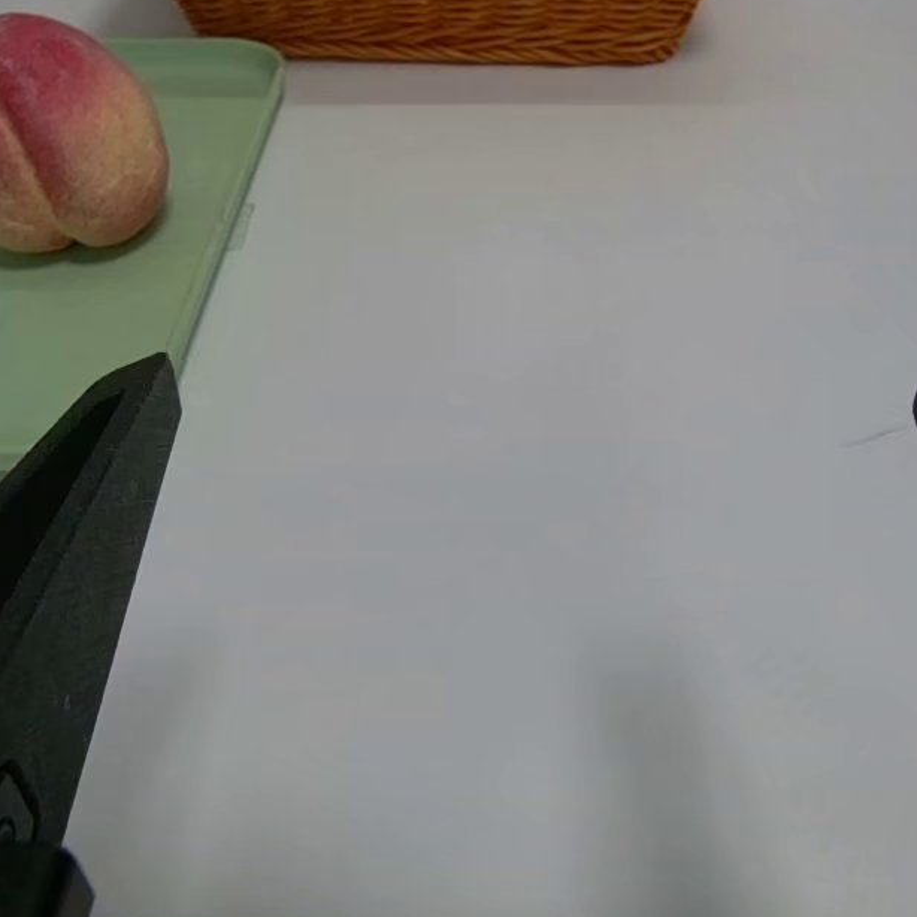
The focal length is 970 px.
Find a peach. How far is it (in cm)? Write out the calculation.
Position in the image: (38, 111)
Edge pixels: (34, 15), (55, 249)
Span in pixels = √((55 - 34)² + (249 - 15)²) = 235 px
Actual span ≈ 7.1 cm
Distance from the camera = focal length × actual span / span in pixels = 970 × 7.1 / 235 = 29.3 cm
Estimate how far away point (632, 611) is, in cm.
22.6
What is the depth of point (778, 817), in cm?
19.0
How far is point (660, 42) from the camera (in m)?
0.44
